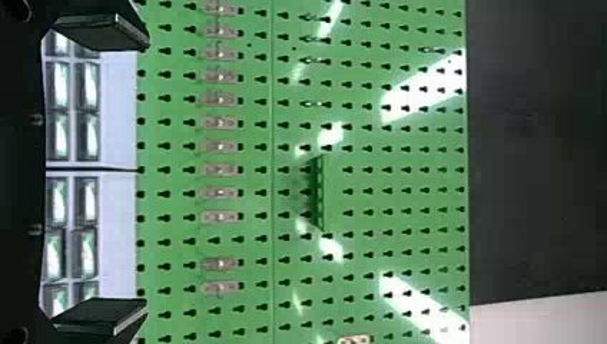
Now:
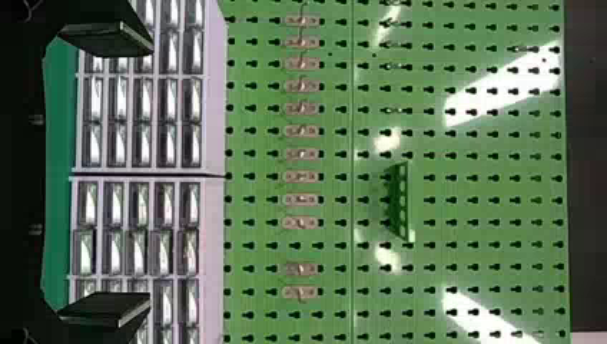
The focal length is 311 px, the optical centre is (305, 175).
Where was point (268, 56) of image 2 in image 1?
[183, 44]
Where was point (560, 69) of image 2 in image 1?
[462, 70]
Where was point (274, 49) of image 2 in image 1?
[189, 37]
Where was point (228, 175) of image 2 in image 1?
[140, 169]
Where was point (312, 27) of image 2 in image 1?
[231, 16]
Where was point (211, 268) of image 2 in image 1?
[119, 269]
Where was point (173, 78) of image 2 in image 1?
[64, 61]
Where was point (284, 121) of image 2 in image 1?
[200, 112]
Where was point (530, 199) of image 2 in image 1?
[437, 189]
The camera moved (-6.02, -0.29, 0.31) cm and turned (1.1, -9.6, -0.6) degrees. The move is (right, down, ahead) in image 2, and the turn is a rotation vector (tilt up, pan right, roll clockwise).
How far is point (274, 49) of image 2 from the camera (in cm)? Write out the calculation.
Match in image 1: (189, 37)
Lens distortion: small
Corrected for the turn = (189, 37) rotated by (-1.1, 9.6, 0.6) degrees = (247, 49)
Disparity in x = 247 − 274 = -27 px
Pixels from centre = 247 − 305 = -58 px
Depth = (focal length × move right − pixels from centre × move ahead) ÷ disparity = (311 × (-6.02) − (-58) × 0.31) ÷ (-27) = (-1872.22 − (-17.98)) ÷ (-27) = -1854.24 ÷ (-27) = 68.7 cm
